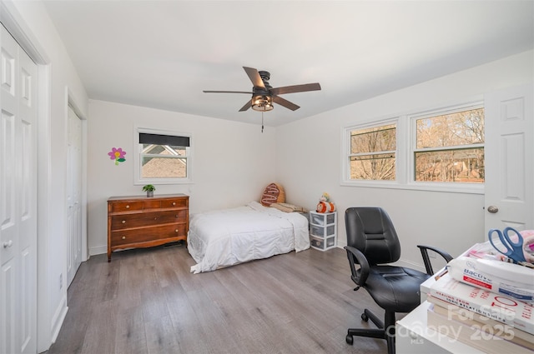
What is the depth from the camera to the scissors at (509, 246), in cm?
82.2
